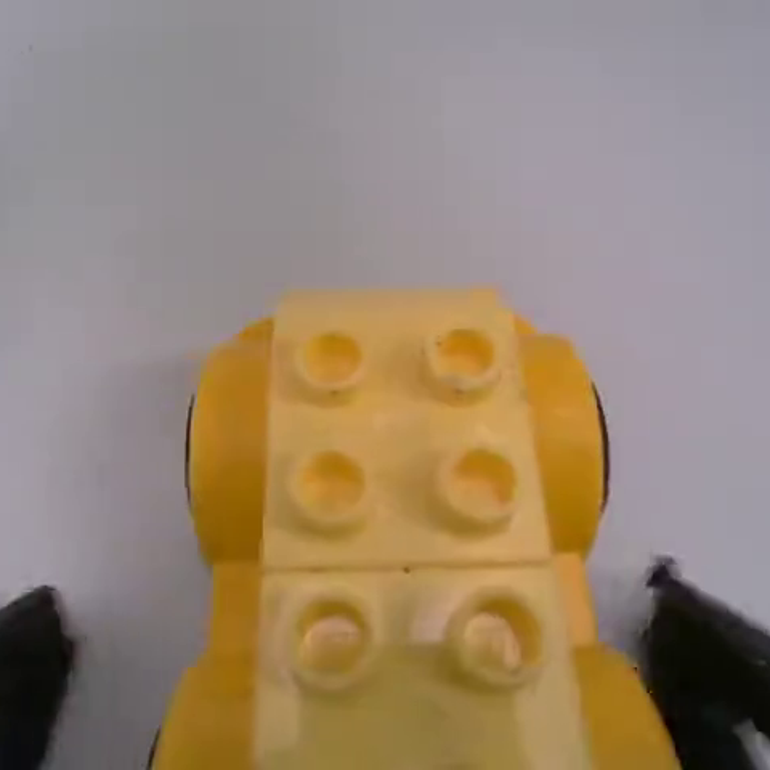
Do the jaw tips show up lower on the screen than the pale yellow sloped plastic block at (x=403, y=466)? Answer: Yes.
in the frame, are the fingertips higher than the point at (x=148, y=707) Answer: Yes.
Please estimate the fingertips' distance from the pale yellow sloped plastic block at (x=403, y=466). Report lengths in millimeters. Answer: Looks like 36 millimeters.
